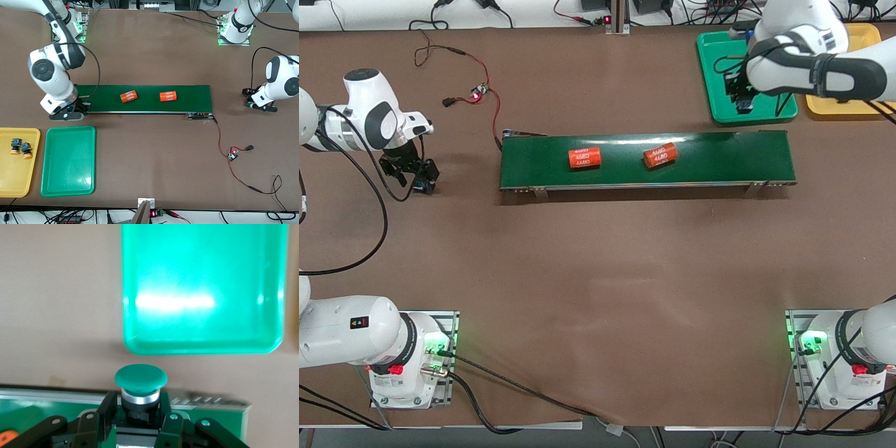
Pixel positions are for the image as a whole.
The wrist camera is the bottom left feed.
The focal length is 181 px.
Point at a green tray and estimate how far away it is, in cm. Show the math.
Pixel: (203, 289)
Edge pixels: (122, 290), (284, 290)
Apparent size = 284 - 122 = 162 px
Actual size ≈ 25.3 cm
Depth = focal length * actual size / apparent size = 181 * 25.3 / 162 = 28.3 cm
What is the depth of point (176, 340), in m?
0.307
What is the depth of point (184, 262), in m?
0.299
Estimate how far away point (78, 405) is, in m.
0.246
